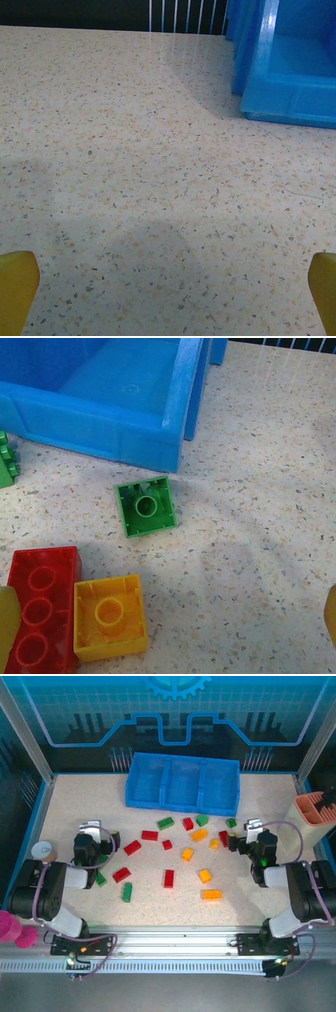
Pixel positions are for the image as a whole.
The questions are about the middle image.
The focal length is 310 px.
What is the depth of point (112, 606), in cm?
14.6
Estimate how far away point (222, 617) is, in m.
0.163
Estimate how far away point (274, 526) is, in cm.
20.4
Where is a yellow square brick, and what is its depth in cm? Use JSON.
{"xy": [109, 616], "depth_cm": 14.8}
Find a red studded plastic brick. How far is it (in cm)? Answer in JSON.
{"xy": [39, 616], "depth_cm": 14.2}
